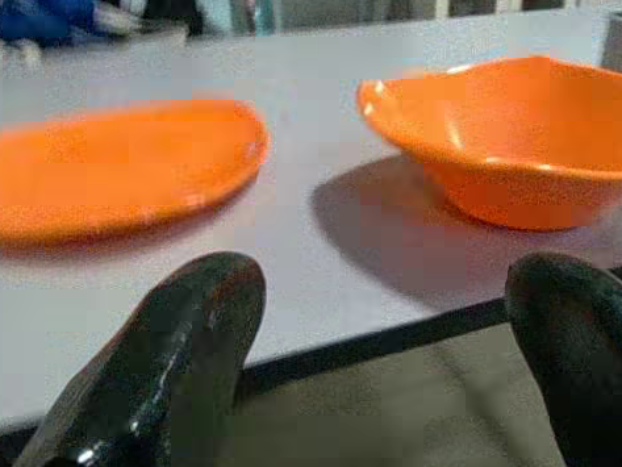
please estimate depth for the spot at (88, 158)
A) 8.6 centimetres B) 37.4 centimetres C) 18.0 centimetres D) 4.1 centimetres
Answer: B)
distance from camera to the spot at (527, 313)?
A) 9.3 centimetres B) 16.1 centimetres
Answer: A)
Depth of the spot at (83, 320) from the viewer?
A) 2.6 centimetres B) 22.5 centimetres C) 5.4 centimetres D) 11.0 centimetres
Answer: B)
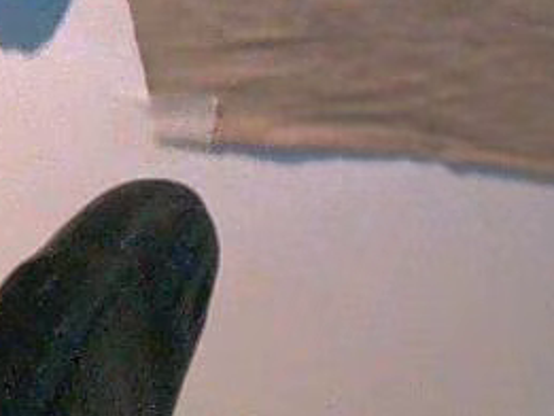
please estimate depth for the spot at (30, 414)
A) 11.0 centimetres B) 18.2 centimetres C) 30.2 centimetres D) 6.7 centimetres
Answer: D)
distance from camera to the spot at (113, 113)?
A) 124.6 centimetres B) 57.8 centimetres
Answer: B)
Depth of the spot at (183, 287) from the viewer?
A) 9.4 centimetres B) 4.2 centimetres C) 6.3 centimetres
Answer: A)
